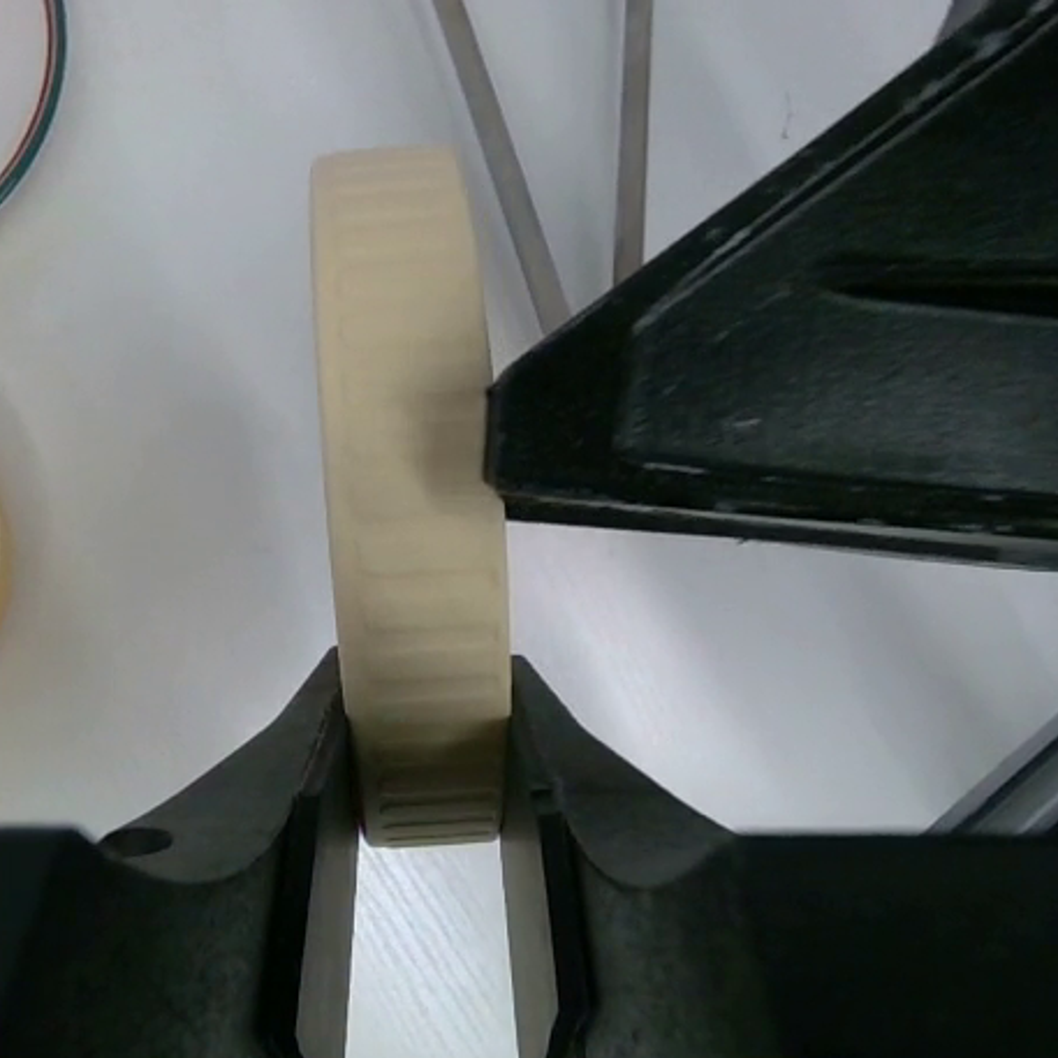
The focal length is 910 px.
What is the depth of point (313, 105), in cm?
33.3
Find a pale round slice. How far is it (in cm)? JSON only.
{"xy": [417, 549], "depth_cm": 10.5}
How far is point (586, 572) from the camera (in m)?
0.342
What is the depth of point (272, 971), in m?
0.064
